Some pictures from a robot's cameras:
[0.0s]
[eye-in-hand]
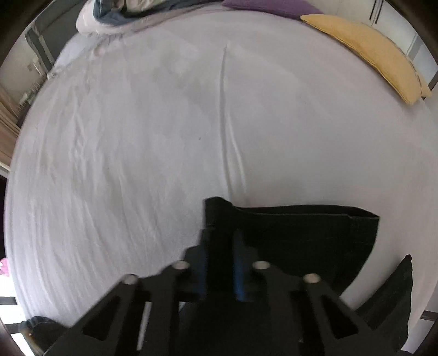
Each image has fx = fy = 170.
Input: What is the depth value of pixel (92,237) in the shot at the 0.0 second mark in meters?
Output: roughly 0.147m
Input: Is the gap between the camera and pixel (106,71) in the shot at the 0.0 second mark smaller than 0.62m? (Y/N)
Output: Y
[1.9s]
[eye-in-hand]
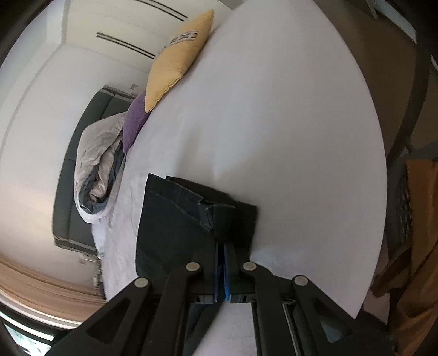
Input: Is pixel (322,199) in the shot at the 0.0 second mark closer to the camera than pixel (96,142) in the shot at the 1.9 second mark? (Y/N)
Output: Y
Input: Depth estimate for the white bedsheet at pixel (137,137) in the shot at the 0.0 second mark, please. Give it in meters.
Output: roughly 0.178m
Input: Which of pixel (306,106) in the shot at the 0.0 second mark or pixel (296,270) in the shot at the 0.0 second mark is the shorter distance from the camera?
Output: pixel (296,270) in the shot at the 0.0 second mark
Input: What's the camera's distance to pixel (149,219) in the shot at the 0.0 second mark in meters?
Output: roughly 0.150m
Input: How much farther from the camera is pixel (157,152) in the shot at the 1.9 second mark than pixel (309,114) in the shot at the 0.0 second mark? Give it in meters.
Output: 0.246m
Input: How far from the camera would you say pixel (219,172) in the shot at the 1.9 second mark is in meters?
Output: roughly 0.190m
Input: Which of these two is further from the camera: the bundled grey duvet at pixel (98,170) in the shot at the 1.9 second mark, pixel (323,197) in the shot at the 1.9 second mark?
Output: the bundled grey duvet at pixel (98,170) in the shot at the 1.9 second mark
